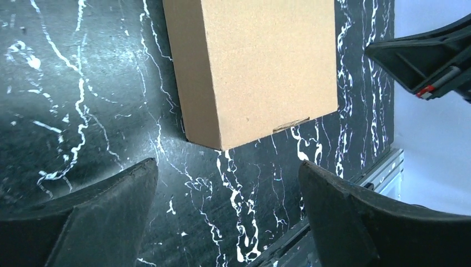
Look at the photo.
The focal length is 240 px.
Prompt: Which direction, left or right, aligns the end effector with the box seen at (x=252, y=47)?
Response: Right

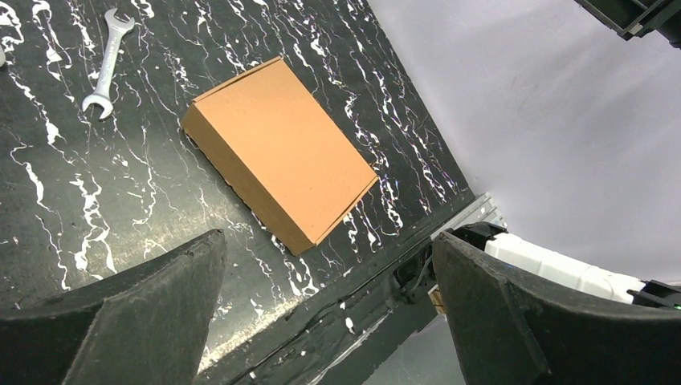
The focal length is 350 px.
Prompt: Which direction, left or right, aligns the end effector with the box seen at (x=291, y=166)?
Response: Left

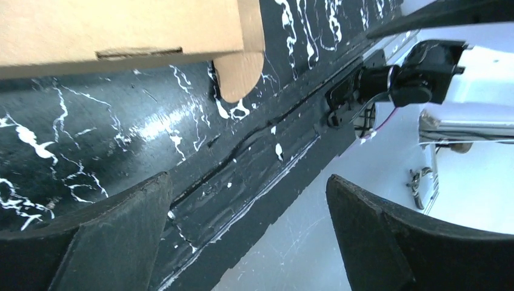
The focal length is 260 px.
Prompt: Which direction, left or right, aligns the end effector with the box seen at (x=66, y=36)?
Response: Left

